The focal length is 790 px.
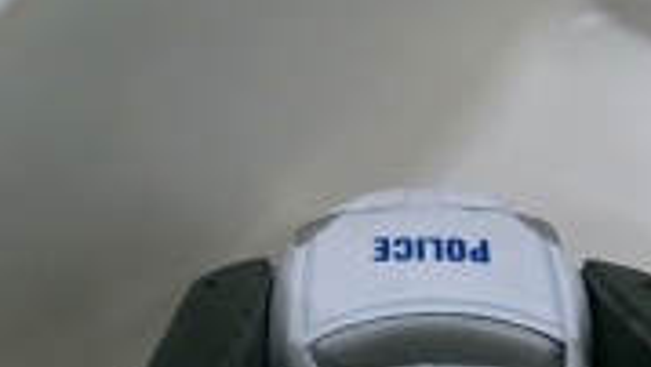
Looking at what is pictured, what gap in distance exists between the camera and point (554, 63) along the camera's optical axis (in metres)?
0.163

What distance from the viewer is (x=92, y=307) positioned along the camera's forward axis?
0.095 m

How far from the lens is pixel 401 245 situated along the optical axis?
0.311 feet

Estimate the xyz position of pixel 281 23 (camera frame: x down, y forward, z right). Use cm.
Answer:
(-1.9, 9.7, -0.5)

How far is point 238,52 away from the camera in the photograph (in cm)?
9.4

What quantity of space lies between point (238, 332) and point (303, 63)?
39 mm

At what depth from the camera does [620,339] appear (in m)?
0.085

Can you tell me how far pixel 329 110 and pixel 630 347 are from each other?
0.179 ft

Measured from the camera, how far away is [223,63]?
0.304 ft

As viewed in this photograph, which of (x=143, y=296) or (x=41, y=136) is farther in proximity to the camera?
(x=143, y=296)

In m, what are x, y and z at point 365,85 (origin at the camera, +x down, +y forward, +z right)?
(-0.014, 0.121, 0.006)

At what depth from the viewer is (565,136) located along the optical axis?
0.514 ft

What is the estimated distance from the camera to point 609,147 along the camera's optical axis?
15.5cm

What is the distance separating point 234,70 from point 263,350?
3.3cm

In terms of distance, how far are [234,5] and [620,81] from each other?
0.099m

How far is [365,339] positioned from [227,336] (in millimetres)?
15

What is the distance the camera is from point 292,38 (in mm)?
100

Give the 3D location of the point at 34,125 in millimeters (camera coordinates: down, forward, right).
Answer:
(-5, 76, -27)

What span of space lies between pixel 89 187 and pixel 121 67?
0.013 m
